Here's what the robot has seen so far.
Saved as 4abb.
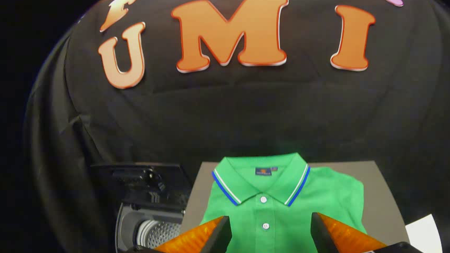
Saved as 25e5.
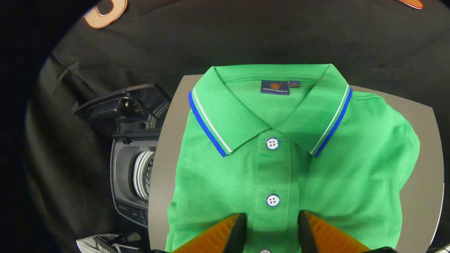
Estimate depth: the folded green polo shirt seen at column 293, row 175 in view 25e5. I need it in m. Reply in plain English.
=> Roughly 0.111 metres.
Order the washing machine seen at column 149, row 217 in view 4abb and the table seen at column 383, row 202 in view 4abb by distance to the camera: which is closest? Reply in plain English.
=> the table
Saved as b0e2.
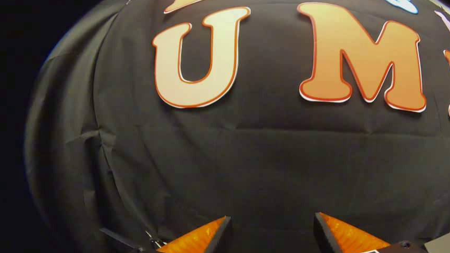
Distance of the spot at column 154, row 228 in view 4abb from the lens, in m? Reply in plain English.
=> Depth: 0.465 metres.
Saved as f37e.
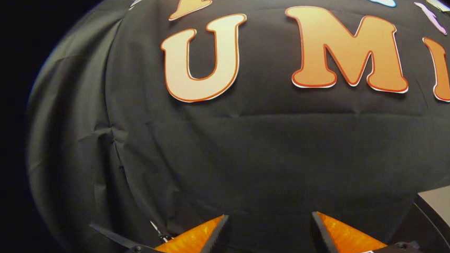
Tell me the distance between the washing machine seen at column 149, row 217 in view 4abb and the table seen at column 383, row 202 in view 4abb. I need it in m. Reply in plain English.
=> About 0.678 metres.
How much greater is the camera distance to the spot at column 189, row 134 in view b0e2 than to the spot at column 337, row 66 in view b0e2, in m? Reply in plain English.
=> Roughly 0.186 metres farther from the camera.
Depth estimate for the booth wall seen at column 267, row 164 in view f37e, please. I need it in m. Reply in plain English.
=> Maybe 0.455 metres.
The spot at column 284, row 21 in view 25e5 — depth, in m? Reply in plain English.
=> It's roughly 0.369 metres from the lens.
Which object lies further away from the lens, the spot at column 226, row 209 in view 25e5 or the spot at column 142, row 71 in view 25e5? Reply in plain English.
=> Probably the spot at column 142, row 71 in view 25e5.
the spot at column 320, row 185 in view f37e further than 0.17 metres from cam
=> yes
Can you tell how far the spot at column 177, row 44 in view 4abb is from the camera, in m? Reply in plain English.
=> I'd estimate 0.503 metres.
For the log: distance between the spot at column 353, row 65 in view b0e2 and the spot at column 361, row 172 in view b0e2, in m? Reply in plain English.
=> Roughly 0.296 metres in a straight line.
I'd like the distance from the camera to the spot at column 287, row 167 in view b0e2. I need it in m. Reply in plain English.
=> 0.366 metres, roughly.
